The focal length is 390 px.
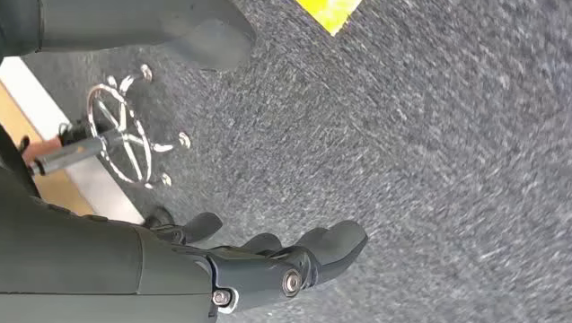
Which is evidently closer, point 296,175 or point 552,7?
point 552,7

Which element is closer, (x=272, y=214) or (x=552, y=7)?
(x=552, y=7)

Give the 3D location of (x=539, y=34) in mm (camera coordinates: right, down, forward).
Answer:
(354, -178, 573)

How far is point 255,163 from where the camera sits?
3.527 ft

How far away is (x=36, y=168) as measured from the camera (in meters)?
1.07

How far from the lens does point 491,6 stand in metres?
0.59

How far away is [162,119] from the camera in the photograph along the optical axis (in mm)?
1262

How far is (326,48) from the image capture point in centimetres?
78.6

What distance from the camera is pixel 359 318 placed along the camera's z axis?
3.619ft

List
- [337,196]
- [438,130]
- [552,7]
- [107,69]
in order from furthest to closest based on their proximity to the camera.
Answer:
[107,69] → [337,196] → [438,130] → [552,7]

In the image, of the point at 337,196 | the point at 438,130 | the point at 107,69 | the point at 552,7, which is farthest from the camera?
the point at 107,69

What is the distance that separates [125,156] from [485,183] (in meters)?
1.24

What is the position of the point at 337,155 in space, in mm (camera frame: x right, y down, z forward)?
(114, -13, 888)

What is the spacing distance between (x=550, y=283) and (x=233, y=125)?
2.543ft

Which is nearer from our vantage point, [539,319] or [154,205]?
[539,319]

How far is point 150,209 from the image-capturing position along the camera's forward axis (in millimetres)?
1575

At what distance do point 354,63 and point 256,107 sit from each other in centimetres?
30.4

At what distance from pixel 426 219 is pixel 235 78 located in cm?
55.5

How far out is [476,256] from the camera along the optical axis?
78.8 centimetres

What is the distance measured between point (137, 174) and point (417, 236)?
107.0cm

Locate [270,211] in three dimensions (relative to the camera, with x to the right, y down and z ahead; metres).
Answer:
(-0.046, 0.146, 1.129)

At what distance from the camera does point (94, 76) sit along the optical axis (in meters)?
1.34

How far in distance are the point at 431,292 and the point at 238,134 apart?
62.0 centimetres
